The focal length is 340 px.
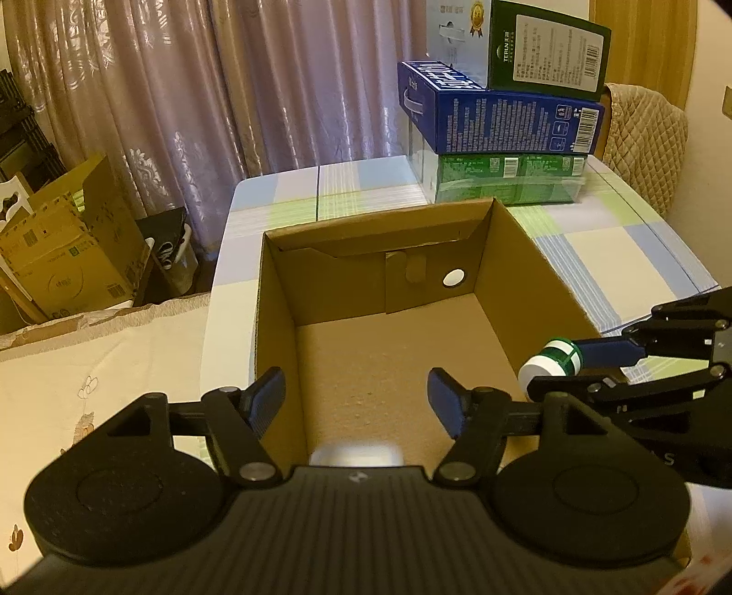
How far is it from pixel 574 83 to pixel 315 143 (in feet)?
3.959

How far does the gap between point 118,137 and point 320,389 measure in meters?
1.491

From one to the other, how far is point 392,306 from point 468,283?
89 millimetres

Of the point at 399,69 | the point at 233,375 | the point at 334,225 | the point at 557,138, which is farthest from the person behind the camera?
the point at 399,69

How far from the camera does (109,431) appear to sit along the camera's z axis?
2.49 inches

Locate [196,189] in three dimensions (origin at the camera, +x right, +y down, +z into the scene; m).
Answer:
(-0.746, -0.465, 1.404)

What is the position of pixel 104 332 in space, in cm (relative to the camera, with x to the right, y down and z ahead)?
(-69.0, 11.2, 73.6)

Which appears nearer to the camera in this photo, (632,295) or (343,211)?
(632,295)

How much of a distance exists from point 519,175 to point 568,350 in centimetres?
36.0

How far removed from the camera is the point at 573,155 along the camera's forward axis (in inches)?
16.75

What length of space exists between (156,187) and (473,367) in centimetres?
157.9

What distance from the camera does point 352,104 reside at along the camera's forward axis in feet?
4.126

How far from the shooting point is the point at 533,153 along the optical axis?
423 millimetres

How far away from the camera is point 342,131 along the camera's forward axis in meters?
1.344

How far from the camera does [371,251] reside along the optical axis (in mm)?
305

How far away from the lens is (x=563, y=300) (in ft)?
0.703

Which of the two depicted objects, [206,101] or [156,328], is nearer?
[156,328]

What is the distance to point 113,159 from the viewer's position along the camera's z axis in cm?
116.5

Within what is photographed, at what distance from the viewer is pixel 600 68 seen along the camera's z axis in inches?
12.45

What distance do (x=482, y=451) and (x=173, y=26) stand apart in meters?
1.499

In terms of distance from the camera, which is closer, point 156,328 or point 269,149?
point 156,328

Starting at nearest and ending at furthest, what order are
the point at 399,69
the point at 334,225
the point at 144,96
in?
the point at 334,225, the point at 399,69, the point at 144,96

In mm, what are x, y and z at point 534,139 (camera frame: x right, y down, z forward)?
(248, -213, 405)
